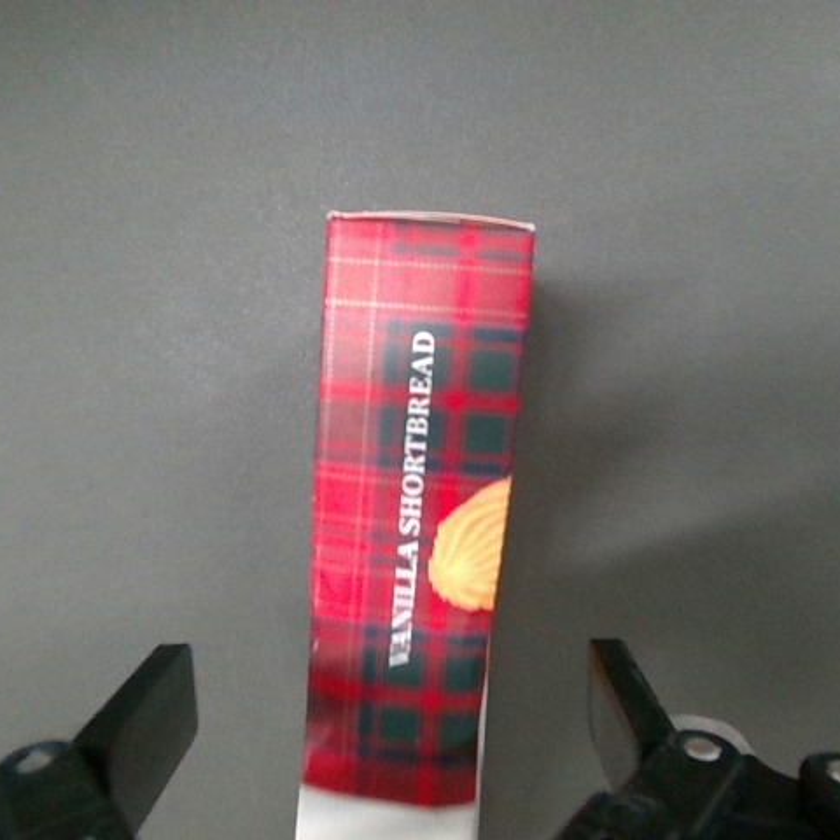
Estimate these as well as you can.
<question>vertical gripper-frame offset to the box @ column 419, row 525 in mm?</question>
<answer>Just 38mm up.</answer>
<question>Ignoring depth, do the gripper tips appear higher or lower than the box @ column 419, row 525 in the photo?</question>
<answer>The gripper tips are lower in the photo.</answer>
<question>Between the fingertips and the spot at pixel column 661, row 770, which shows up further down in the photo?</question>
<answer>The spot at pixel column 661, row 770 is further down in the photo.</answer>
